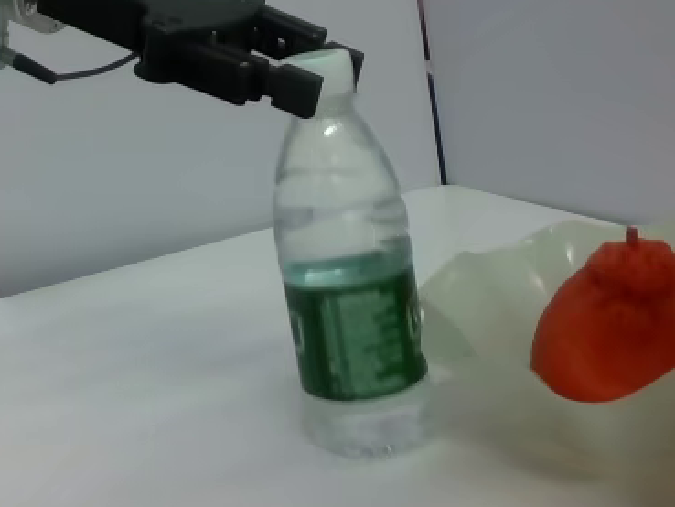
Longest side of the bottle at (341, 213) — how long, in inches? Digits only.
7.1
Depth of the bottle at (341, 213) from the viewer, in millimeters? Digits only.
477
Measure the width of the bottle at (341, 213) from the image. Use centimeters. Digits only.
5.9
